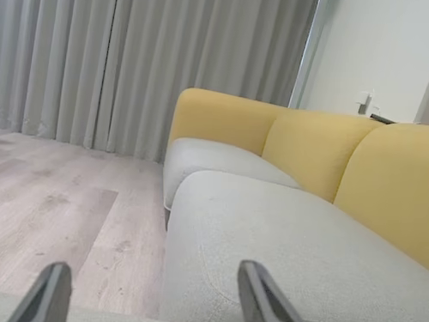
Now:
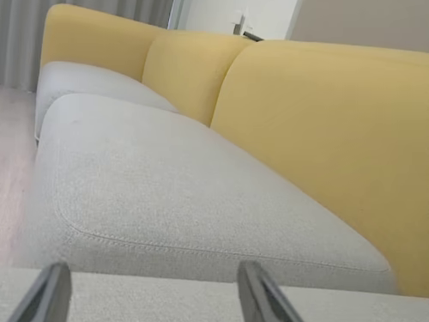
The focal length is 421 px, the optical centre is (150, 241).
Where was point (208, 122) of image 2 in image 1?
[331, 199]
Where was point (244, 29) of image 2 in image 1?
[370, 110]
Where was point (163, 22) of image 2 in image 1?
[284, 101]
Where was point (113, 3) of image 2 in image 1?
[238, 85]
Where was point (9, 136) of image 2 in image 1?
[139, 203]
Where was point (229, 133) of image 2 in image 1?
[354, 211]
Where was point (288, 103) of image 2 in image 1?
[420, 187]
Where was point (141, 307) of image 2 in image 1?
out of view
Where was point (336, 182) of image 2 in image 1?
out of view
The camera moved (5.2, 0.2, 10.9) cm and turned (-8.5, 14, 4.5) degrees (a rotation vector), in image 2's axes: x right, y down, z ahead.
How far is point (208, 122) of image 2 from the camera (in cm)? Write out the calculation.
Same point in image 1: (331, 199)
Lens distortion: small
With the camera's turn undone = (331, 199) rotated by (8.5, -14, -4.5) degrees = (216, 130)
Shift in x = 216 - 208 = 8 px, too small to triangulate
Depth by eye ~ 162.3 cm
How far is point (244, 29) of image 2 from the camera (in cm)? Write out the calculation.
Same point in image 1: (370, 110)
Lens distortion: small
With the camera's turn undone = (370, 110) rotated by (8.5, -14, -4.5) degrees = (248, 40)
Shift in y = 40 - 29 = 11 px
Pixels from centre = 40 - 241 = -201 px
Depth = (focal length * move down - pixels from centre * move ahead) / shift = (421 * 0.2 - (-201) * 10.9) / 11 = (84.2 - (-2190.9)) / 11 = 2275.1 / 11 = 206.8 cm
